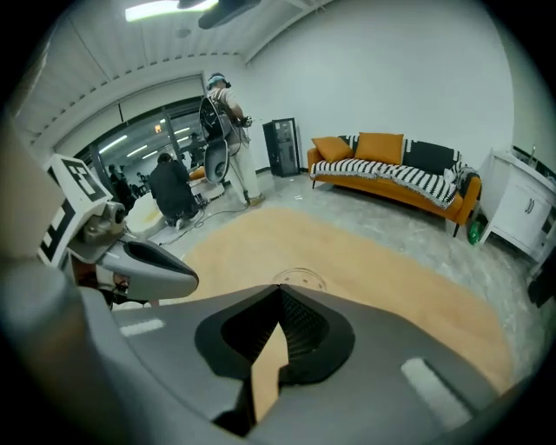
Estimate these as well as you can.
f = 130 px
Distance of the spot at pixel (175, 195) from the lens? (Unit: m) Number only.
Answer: 1.33
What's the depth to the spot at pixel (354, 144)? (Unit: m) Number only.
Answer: 1.42
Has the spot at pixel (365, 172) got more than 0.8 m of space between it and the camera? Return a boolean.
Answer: True
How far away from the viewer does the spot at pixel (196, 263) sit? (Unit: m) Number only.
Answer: 0.36
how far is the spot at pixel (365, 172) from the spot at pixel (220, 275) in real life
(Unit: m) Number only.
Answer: 1.31
